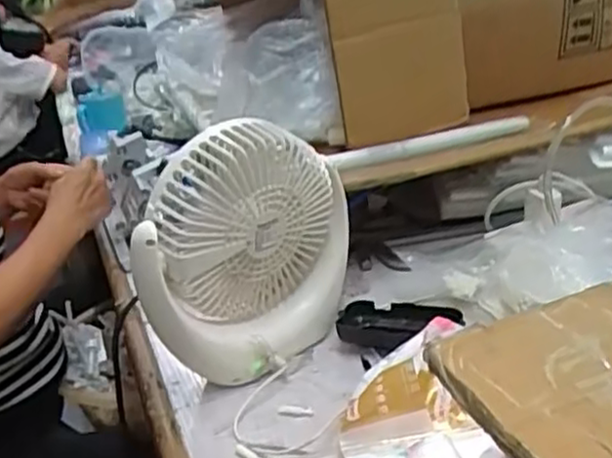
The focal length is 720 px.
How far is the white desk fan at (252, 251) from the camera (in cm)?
62.1
